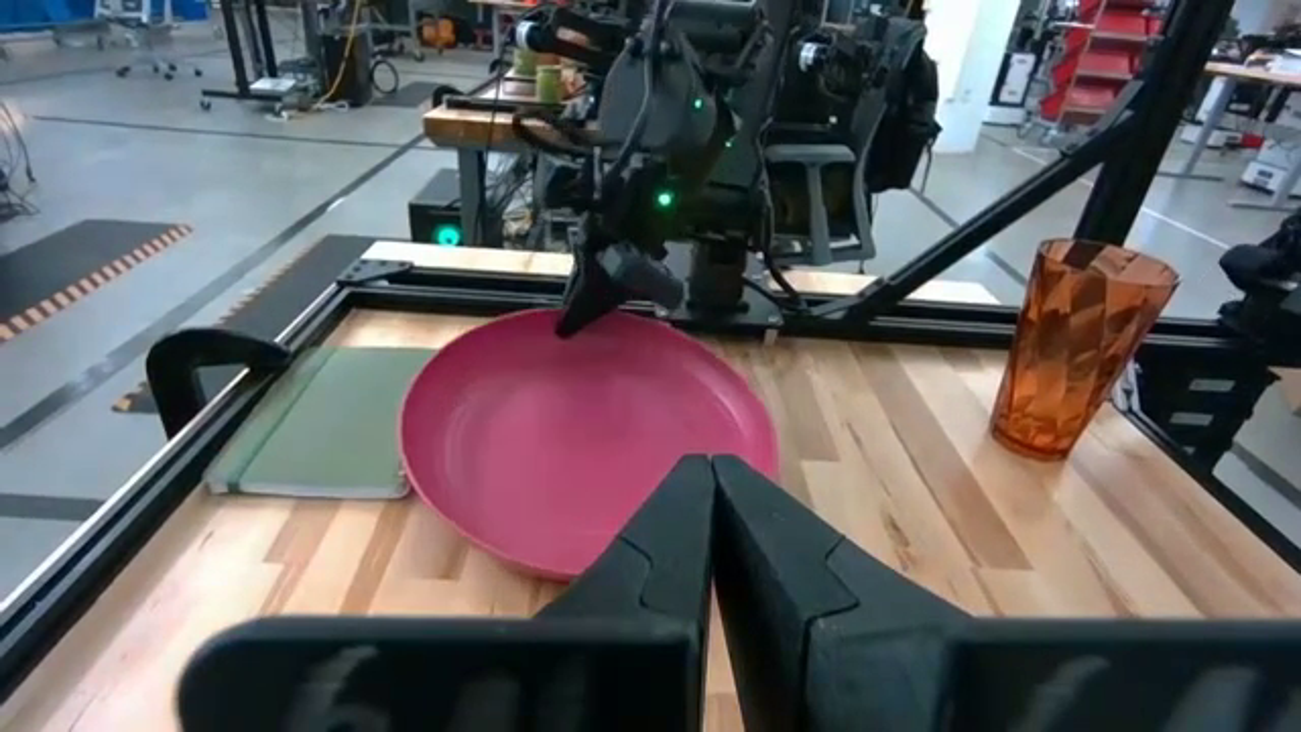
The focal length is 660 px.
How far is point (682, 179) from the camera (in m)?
0.461
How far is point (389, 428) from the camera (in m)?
0.472
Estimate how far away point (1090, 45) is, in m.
5.172
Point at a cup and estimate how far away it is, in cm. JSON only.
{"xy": [1100, 287], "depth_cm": 44.8}
